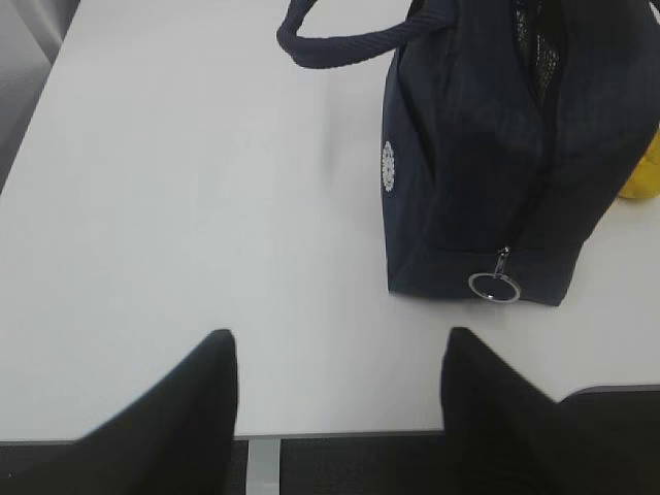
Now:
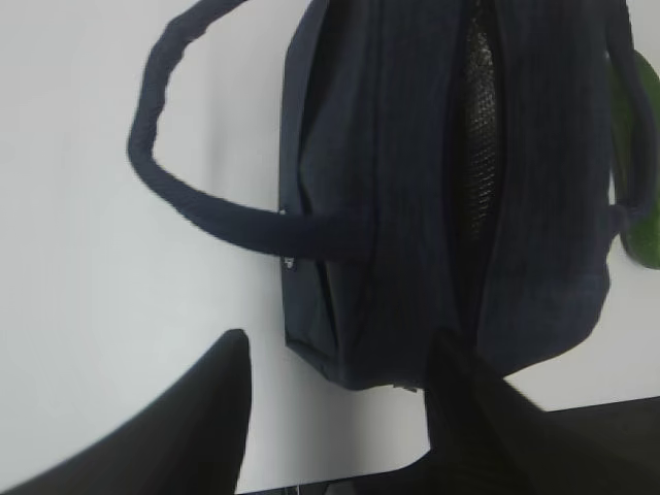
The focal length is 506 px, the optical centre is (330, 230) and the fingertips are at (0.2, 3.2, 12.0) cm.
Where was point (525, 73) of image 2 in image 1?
out of view
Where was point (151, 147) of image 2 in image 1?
[296, 30]
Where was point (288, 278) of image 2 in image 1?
[388, 211]
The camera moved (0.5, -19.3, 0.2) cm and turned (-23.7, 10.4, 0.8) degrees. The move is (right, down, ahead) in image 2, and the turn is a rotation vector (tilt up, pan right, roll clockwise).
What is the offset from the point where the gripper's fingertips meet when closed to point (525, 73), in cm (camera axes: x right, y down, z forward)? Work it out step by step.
Match in image 1: out of view, so can't triangulate
Depth by eye ≈ 18.7 cm
Right of the camera = (x - centre x) * depth / focal length = (525 - 330) * 18.7 / 506 = 7.2 cm
Down from the camera = (y - centre y) * depth / focal length = (73 - 230) * 18.7 / 506 = -5.8 cm
From the fingertips = (right, down, depth) - fingertips = (7.2, -5.8, 18.7) - (0.2, 3.2, 12.0) = (7.0, -9.0, 6.7) cm
If I closed now, would that point be between the fingertips? no
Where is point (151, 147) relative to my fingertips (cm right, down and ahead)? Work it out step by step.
Match in image 1: (296, 30)
Lens distortion: small
Corrected for the turn = (296, 30) rotated by (23.7, -10.4, -0.8) degrees = (167, -295)
Disparity in y = -295 - 147 = -442 px
Pixels from centre = -295 - 230 = -525 px
Depth = (focal length * move down - pixels from centre * move ahead) / disparity = (506 * (-19.3) - (-525) * 0.2) / (-442) = (-9765.8 - (-105)) / (-442) = -9660.8 / (-442) = 21.9 cm
Right of the camera = (x - centre x) * depth / focal length = (151 - 330) * 21.9 / 506 = -7.7 cm
Down from the camera = (y - centre y) * depth / focal length = (147 - 230) * 21.9 / 506 = -3.6 cm
From the fingertips = (right, down, depth) - fingertips = (-7.7, -3.6, 21.9) - (0.2, 3.2, 12.0) = (-7.9, -6.8, 9.9) cm
If I closed now, would that point be between the fingertips? no
